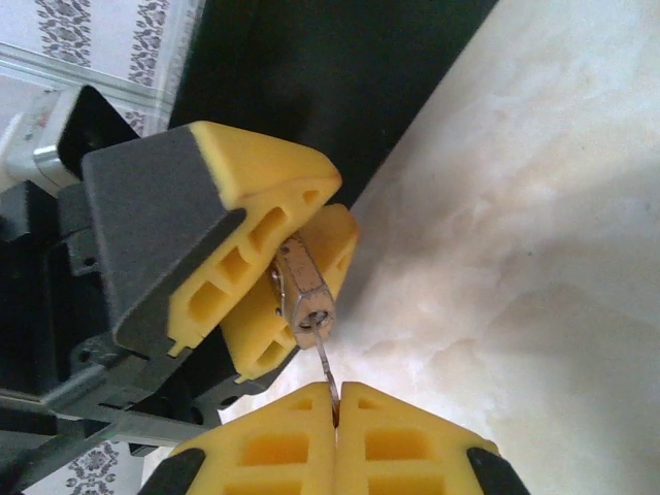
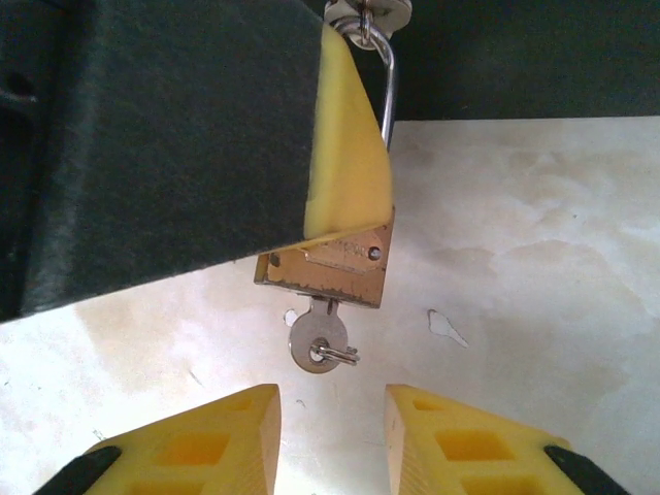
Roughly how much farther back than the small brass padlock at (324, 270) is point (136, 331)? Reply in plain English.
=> Compared with the small brass padlock at (324, 270), point (136, 331) is farther from the lens by 2.7 inches.
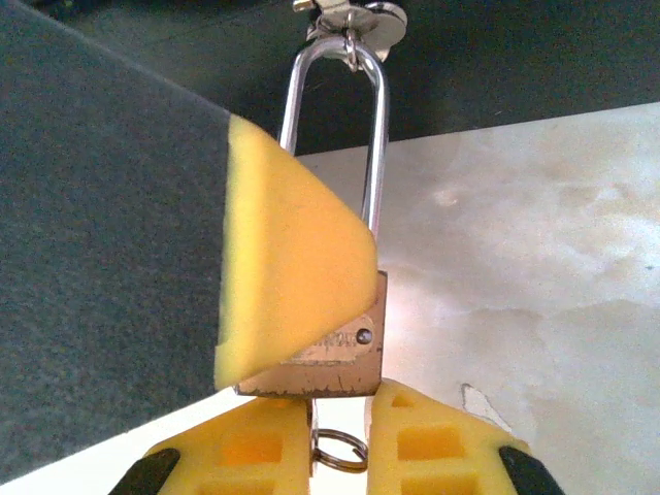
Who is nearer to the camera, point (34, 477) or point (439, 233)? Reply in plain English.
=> Of point (439, 233) and point (34, 477), the one nearer the lens is point (439, 233).
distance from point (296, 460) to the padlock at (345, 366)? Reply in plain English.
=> Point (296, 460) and the padlock at (345, 366) sit about 0.9 inches from each other.
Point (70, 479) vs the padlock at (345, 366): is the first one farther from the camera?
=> Yep.
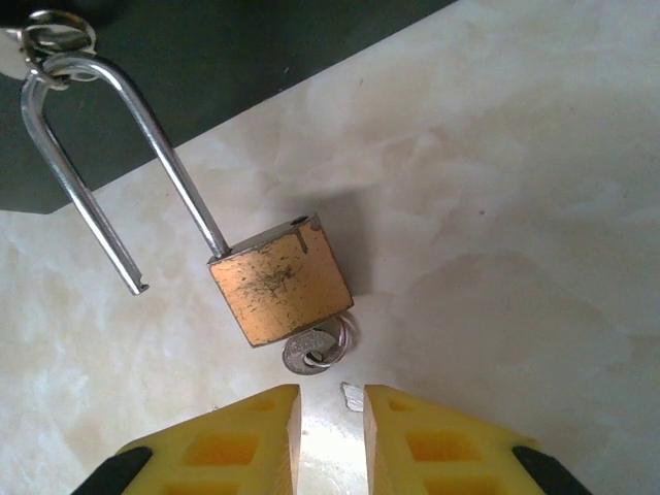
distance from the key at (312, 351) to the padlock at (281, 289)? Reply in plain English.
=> As the crow flies, the key at (312, 351) to the padlock at (281, 289) is 0.9 inches.
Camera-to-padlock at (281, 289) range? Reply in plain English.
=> Looking through the camera, the padlock at (281, 289) is about 3.9 inches away.
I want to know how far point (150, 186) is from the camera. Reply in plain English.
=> The picture puts point (150, 186) at a depth of 6.0 inches.
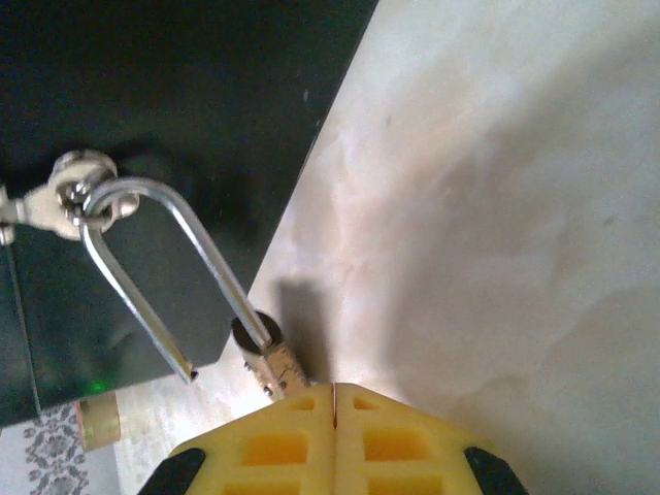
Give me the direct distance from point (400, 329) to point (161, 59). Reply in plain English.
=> The 3D distance between point (400, 329) and point (161, 59) comes to 3.0 inches.
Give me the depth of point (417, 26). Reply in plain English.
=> The depth of point (417, 26) is 3.2 inches.
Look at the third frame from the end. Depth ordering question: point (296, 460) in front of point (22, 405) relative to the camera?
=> Nope.
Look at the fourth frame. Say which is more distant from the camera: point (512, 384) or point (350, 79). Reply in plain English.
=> Of point (512, 384) and point (350, 79), the one farther from the camera is point (350, 79).
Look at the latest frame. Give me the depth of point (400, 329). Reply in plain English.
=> The distance between the lens and point (400, 329) is 3.7 inches.
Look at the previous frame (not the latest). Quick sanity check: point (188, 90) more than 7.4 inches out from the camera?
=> Nope.
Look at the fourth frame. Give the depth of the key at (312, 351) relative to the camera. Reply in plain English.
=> The camera depth at the key at (312, 351) is 4.4 inches.
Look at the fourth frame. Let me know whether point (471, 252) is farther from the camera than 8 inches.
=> Nope.
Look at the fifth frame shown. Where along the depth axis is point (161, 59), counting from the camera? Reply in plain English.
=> The distance between the camera and point (161, 59) comes out to 3.1 inches.
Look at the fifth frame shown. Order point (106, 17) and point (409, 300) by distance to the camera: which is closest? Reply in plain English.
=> Of point (106, 17) and point (409, 300), the camera is closer to point (106, 17).
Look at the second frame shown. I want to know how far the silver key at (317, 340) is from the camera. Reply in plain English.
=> The distance between the camera and the silver key at (317, 340) comes out to 3.8 inches.
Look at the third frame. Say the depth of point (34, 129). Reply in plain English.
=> Looking through the camera, point (34, 129) is about 1.6 inches away.
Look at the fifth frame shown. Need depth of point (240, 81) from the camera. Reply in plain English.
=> Measured from the camera, point (240, 81) is 3.5 inches away.
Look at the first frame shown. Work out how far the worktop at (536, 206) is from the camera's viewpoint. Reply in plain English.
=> In camera coordinates, the worktop at (536, 206) has a depth of 4.3 inches.
